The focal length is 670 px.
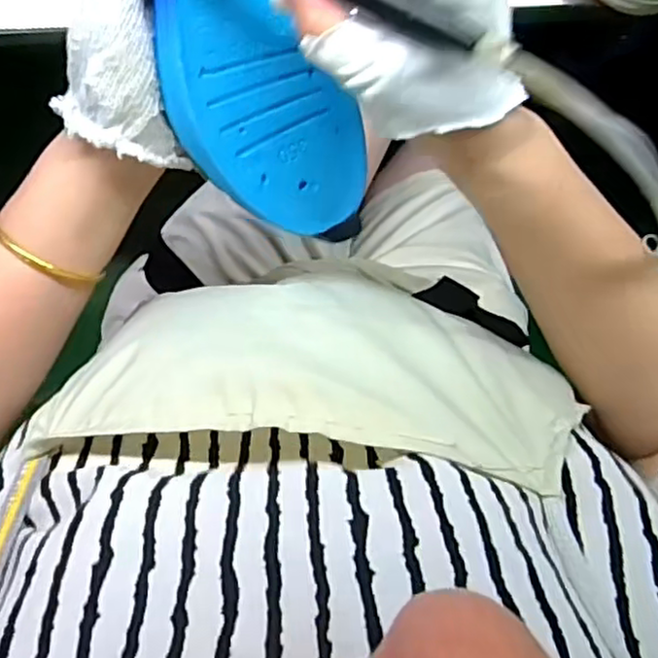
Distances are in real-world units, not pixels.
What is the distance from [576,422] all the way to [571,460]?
0.028 meters

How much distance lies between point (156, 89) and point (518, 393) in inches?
8.03

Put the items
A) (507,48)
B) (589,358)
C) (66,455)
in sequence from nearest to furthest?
(507,48)
(66,455)
(589,358)

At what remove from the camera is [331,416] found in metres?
0.244

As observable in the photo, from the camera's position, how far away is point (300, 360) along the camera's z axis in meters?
0.262

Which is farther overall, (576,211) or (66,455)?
(576,211)

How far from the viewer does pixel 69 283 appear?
1.097 ft

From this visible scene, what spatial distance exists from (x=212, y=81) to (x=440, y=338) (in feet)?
0.518

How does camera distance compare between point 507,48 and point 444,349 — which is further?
point 444,349

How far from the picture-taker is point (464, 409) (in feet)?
0.859

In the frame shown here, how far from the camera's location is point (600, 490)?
0.243 metres

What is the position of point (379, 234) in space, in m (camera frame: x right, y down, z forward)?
(0.050, -0.099, 0.670)

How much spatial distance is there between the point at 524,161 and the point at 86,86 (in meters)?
0.190

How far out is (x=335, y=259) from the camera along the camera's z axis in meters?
0.509

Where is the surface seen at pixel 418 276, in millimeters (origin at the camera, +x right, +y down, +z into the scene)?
(68, -44, 518)

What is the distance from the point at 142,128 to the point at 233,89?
1.88 inches

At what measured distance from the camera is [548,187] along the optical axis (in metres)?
0.276

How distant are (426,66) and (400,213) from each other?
0.443 metres

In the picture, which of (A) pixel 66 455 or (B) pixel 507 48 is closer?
(B) pixel 507 48

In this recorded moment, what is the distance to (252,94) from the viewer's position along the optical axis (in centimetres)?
31.3

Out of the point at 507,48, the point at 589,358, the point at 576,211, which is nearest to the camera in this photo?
the point at 507,48

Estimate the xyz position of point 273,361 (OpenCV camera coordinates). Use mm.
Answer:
(-22, 10, 262)

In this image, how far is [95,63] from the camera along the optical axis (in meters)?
0.273
